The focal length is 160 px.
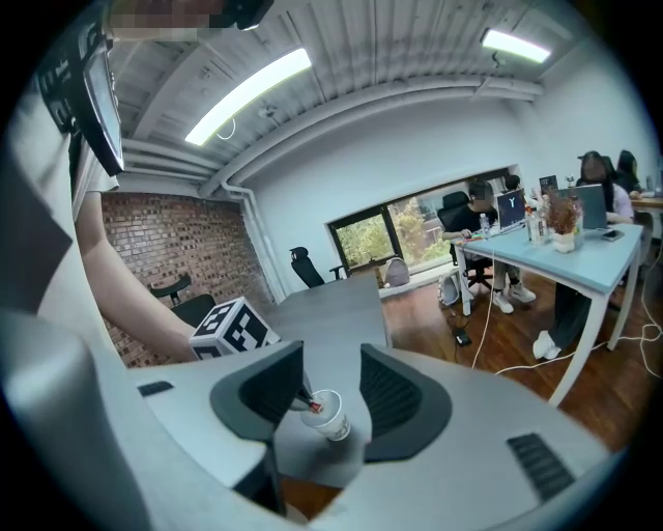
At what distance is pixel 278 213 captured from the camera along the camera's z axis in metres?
2.35

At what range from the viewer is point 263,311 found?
2356 millimetres

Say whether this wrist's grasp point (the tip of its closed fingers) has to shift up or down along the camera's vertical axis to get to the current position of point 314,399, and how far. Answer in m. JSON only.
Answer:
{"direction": "down", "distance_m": 0.195}

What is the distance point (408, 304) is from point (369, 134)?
7.924 ft

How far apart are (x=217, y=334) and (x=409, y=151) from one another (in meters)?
2.68

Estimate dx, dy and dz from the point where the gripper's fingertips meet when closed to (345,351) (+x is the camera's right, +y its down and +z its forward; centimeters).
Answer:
(4.8, 21.9, 34.3)

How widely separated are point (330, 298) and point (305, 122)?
1818 millimetres

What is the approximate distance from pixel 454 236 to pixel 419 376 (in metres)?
1.54

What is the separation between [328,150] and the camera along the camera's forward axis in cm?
200.4

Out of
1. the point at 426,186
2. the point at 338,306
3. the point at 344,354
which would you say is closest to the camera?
the point at 344,354

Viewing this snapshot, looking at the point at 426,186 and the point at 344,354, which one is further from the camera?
the point at 426,186

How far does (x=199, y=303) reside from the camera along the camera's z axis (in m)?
0.97

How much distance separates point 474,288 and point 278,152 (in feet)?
9.32

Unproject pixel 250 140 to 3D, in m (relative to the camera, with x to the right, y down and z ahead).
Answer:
(-1.207, -1.815, 1.788)

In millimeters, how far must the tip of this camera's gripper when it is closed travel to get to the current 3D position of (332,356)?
412

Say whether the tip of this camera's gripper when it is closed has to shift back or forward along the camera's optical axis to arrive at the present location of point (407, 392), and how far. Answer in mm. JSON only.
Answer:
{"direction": "back", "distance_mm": 45}

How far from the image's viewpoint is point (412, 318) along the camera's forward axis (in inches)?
58.76

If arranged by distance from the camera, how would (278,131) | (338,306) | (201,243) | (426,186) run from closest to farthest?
(338,306) → (278,131) → (201,243) → (426,186)

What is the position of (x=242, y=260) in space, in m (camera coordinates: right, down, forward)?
(-1.409, -0.049, 2.270)

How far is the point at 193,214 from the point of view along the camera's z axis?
157.1 cm

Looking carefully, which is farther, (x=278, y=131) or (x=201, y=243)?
(x=201, y=243)

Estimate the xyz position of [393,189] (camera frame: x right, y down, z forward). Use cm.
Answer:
(85.7, -105.3, 200.0)

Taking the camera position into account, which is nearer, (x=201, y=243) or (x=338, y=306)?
(x=338, y=306)

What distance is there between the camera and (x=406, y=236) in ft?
7.26

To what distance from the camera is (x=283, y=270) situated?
250.1 cm

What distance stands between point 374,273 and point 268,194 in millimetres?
2149

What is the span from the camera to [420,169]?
185.9 cm
